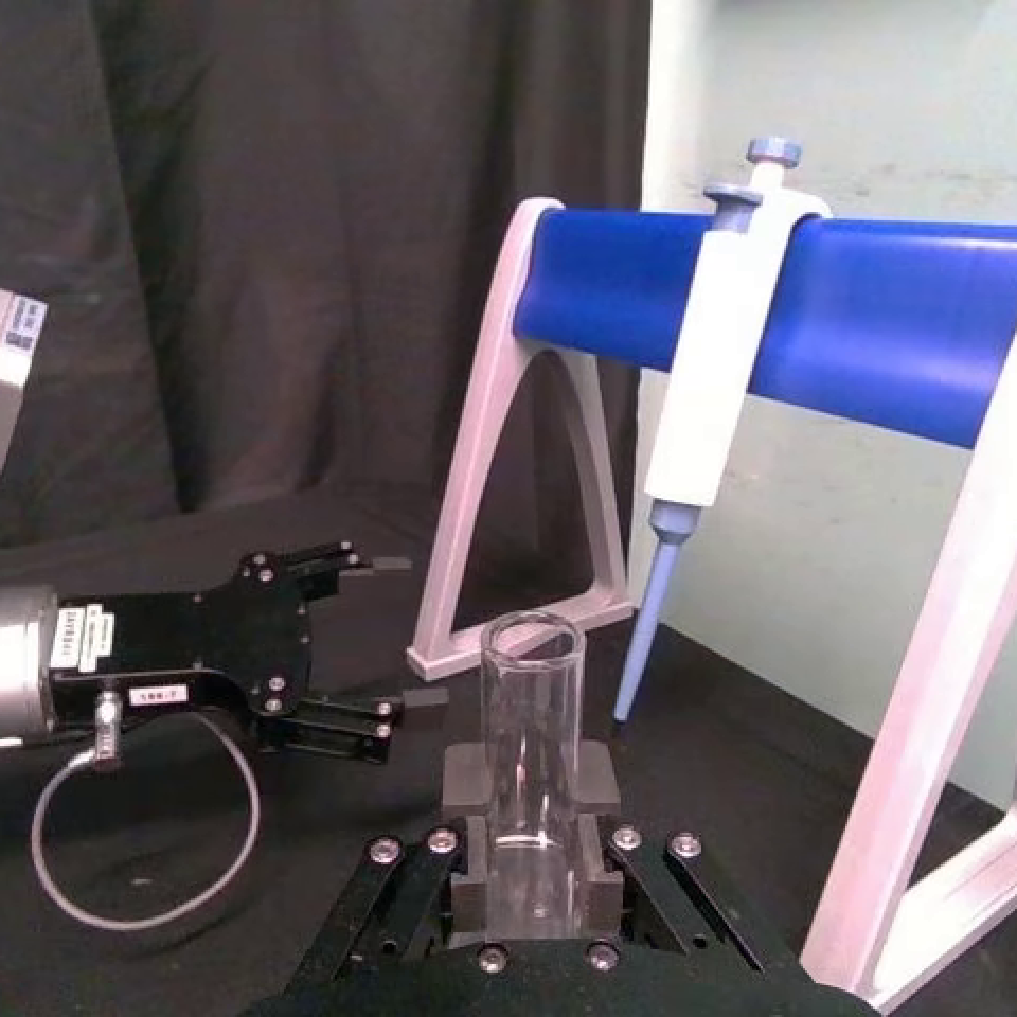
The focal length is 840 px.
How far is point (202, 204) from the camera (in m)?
0.69
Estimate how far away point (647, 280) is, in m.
0.38
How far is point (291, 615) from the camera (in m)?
0.35
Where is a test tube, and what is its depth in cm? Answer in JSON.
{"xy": [532, 647], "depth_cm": 14.6}
